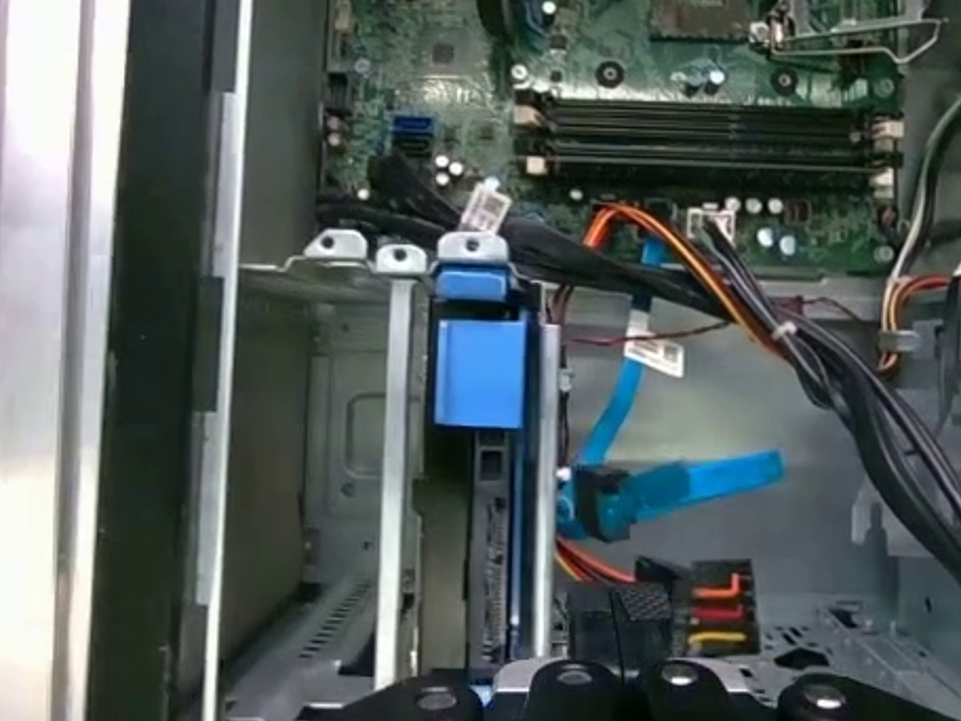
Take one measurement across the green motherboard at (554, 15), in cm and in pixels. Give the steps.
True size: about 24.0 cm
Edges: (334, 6), (913, 30)
Size in the image = sqrt((913 - 334)^2 + (30 - 6)^2) = 579 px
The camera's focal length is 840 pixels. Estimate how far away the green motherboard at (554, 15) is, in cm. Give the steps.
Distance = focal length * true size / size in the image = 840 * 24.0 / 579 = 34.8 cm
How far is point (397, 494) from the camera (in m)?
0.208
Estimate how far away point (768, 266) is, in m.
0.354
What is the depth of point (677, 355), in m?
0.310
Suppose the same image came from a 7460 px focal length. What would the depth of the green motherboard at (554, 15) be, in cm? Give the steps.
Distance = focal length * true size / size in the image = 7460 * 24.0 / 579 = 309.2 cm
